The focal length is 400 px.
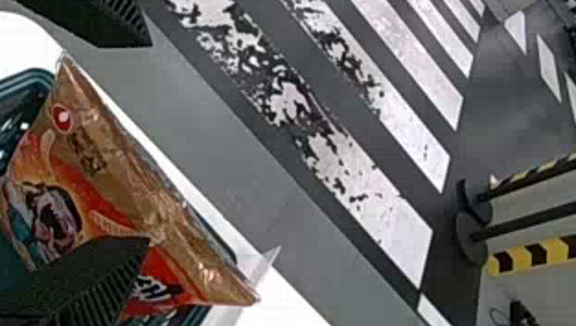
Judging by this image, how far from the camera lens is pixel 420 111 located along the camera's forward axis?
2.706 m

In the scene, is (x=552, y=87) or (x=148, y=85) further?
(x=552, y=87)

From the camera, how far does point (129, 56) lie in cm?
139.9

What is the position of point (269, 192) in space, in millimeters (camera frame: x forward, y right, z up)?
(1575, -72, -114)

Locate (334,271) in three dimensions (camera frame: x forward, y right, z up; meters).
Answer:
(1.634, 0.185, -0.437)

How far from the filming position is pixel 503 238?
2.426 m

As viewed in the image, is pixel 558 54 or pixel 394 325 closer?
pixel 394 325

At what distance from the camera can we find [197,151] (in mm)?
1430

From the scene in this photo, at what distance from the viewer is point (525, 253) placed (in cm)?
226.9

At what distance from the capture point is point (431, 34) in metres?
3.474

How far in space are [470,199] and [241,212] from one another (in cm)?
176.2

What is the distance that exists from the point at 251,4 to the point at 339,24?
714mm

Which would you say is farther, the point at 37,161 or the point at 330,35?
the point at 330,35

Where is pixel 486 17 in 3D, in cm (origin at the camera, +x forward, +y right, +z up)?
(505.5, 258.1, 189.3)

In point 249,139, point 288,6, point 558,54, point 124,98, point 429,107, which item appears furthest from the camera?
point 558,54

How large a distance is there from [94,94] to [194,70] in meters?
1.413

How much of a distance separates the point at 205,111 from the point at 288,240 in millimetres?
586

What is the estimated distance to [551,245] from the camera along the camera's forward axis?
7.110 feet

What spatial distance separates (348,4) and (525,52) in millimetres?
4334

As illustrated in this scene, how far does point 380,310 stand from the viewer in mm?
1716

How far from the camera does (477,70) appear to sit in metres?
3.901

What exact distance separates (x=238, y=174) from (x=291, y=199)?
25.9cm

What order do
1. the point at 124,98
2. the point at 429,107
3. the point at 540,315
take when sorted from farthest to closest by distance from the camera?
the point at 429,107
the point at 540,315
the point at 124,98
